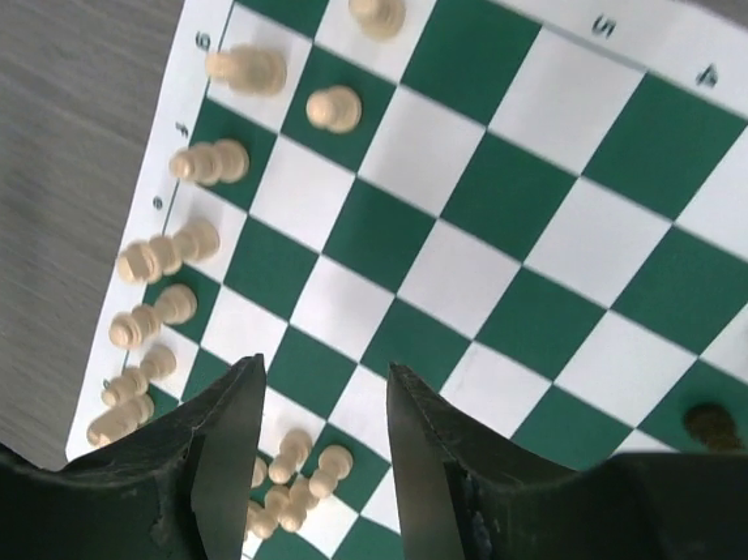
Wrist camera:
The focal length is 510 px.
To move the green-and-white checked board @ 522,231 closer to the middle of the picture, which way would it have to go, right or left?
left
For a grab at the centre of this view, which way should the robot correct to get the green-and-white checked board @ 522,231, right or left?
right
